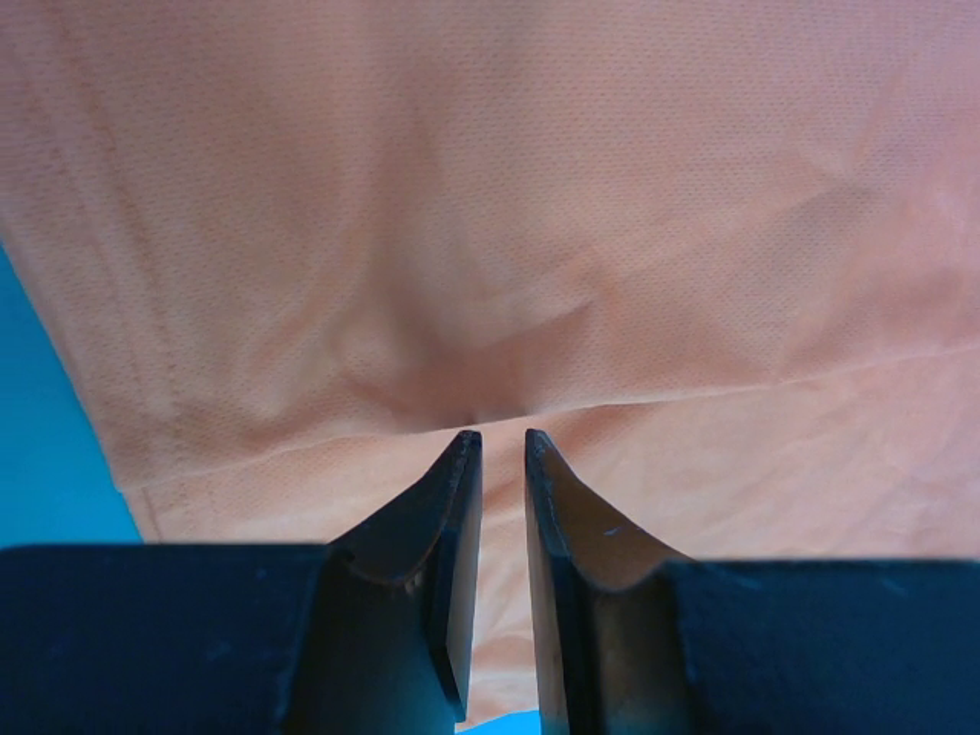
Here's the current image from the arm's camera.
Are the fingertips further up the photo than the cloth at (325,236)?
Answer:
no
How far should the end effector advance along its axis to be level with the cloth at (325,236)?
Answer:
0.5in
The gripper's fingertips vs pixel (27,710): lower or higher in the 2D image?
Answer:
higher
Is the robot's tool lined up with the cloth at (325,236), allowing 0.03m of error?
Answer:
no
